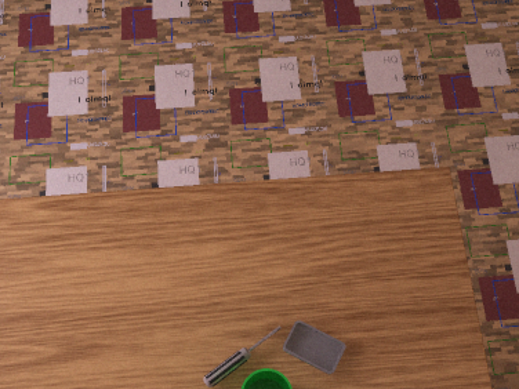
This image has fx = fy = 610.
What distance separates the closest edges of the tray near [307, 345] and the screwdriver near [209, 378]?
1.4 cm.

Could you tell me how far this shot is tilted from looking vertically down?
22 degrees.

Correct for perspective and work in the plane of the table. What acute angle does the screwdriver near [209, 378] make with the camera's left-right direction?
37 degrees.

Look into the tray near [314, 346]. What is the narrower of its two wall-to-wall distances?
4.3 cm.

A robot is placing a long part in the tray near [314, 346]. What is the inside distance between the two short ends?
7.5 cm.

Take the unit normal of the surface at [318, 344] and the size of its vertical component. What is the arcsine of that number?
89 degrees.

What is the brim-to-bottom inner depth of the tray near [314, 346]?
0.8 cm.

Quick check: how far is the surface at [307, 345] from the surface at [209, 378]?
14.8 cm.

